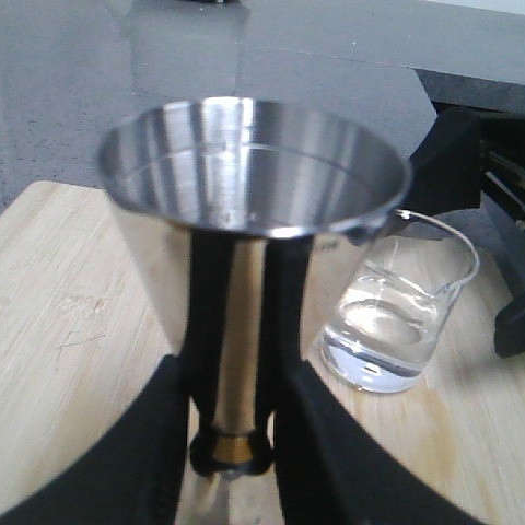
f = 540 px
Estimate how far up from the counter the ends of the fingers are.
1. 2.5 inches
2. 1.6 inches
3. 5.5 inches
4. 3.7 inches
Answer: 4
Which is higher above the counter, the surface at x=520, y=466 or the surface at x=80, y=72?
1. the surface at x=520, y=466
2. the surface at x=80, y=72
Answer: 1
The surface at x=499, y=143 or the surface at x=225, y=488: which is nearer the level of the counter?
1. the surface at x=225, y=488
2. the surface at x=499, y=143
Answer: 1
